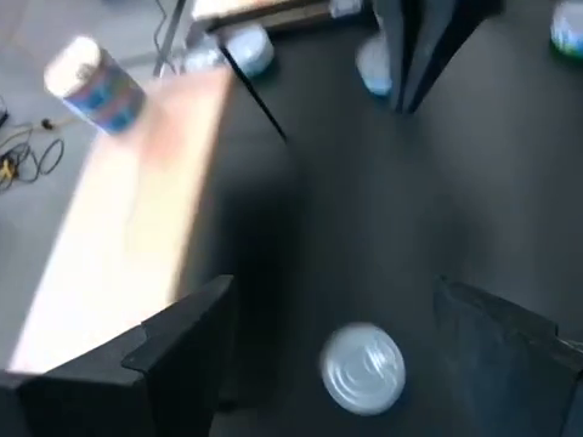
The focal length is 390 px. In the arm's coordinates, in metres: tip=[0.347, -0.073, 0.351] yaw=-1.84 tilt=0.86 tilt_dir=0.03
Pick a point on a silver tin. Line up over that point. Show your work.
Silver tin: pixel (363, 367)
Spot straight below the gripper: (421, 382)
Gap right in the image ≈ -0.054 m
Gap up in the image ≈ 0.015 m
Image right, in the arm's axes = (cos(yaw), sin(yaw)) = (cos(-1.84), sin(-1.84)) = (-0.266, -0.964)
Image up, in the arm's axes = (-sin(yaw), cos(yaw)) = (0.964, -0.266)
Move = gap right × image right + gap up × image up = -0.054 × (-0.266, -0.964) + 0.015 × (0.964, -0.266) = (0.029, 0.048) m
Goal = tip + move = (0.347, -0.073) + (0.029, 0.048) = (0.376, -0.025) m
Length of the move = √(0.029² + 0.048²) = 0.056 m
Already lined up (within 0.02 m)? 0.056 ≥ 0.02, so no
